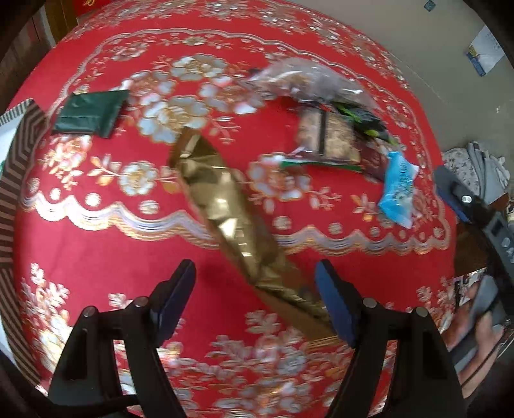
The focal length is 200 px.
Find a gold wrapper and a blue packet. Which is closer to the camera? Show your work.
Gold wrapper: at (243, 237), depth ≈ 10.6 cm
Blue packet: at (395, 204), depth ≈ 16.3 cm
Depths: 10.6 < 16.3
Answer: gold wrapper
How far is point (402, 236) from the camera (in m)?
0.178
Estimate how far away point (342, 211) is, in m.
0.163
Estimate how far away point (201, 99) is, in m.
0.153
